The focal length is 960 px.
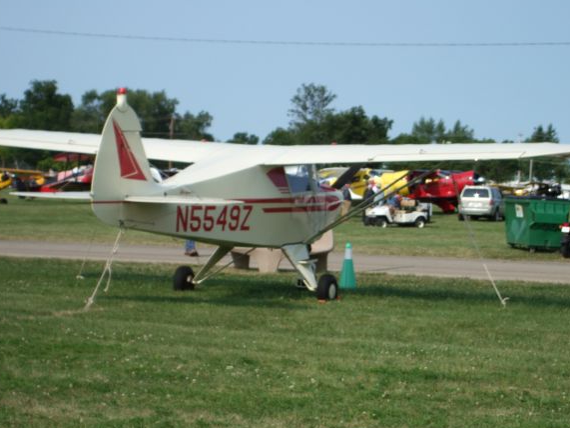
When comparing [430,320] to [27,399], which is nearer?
[27,399]

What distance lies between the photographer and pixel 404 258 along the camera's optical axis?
26214 millimetres

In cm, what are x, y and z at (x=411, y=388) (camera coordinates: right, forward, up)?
(122, 925, -167)

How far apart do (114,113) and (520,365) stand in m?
6.77

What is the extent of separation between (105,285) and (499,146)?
740 cm

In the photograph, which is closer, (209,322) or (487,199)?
(209,322)

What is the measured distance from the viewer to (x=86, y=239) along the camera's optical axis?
30.3 m

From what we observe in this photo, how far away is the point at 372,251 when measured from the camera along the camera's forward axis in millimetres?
28049

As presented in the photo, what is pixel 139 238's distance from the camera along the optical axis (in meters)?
31.9

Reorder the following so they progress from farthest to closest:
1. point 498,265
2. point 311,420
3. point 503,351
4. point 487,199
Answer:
point 487,199 > point 498,265 > point 503,351 > point 311,420

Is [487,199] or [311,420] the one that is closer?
[311,420]

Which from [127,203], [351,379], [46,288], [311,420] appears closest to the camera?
[311,420]

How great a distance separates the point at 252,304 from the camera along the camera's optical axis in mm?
15382

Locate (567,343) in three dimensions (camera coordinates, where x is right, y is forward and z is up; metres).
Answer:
(3.58, 12.25, -1.64)

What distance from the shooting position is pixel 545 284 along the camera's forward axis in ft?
64.3

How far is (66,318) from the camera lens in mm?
12968

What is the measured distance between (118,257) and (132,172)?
10.3m

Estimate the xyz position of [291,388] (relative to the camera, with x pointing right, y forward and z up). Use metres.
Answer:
(0.07, 9.06, -1.64)

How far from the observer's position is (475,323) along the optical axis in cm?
1389

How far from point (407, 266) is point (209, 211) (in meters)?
9.81

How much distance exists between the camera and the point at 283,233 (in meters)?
16.6

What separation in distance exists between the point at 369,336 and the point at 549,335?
247cm

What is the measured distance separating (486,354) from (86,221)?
31.3 m
